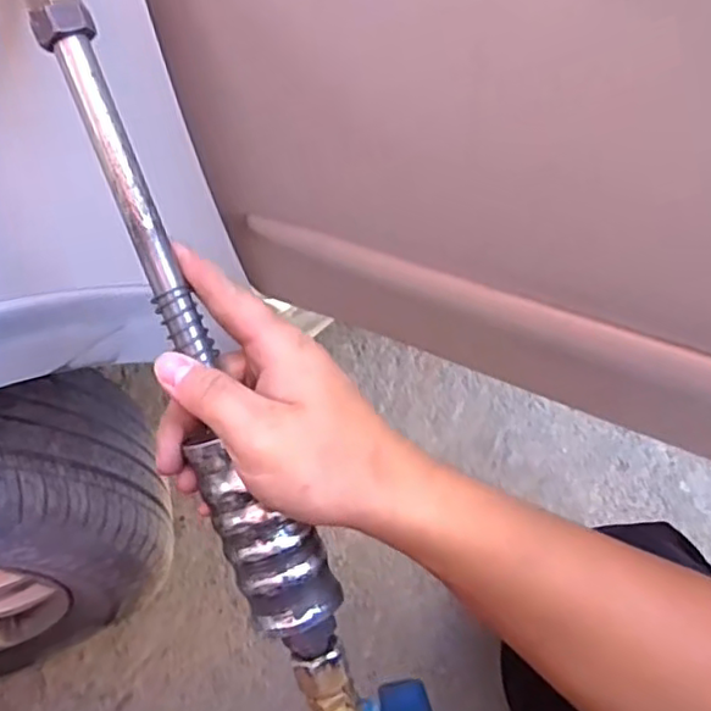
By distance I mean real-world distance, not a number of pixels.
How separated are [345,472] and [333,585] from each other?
0.259 feet

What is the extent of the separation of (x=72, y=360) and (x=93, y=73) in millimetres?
229

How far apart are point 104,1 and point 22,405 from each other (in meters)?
0.316

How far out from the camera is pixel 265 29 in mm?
411

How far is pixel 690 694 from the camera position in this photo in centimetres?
34.4

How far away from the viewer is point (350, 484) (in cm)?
31.8

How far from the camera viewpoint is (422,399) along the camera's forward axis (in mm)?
1072

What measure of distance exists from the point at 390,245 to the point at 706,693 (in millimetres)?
337

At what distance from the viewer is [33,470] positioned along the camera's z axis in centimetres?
55.1

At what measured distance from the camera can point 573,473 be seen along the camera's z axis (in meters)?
1.023

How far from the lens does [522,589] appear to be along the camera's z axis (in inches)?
13.28

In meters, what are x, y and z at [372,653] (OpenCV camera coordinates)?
(0.022, 0.376, 0.922)

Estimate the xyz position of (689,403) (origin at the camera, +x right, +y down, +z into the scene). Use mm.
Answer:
(258, 38, 570)

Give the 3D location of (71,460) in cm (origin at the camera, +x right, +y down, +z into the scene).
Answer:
(-22.5, 8.4, 58.9)

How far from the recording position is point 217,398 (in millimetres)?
322

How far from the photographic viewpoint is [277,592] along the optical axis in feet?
1.136

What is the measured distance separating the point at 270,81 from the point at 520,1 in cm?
15.9

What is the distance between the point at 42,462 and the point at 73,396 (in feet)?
0.255
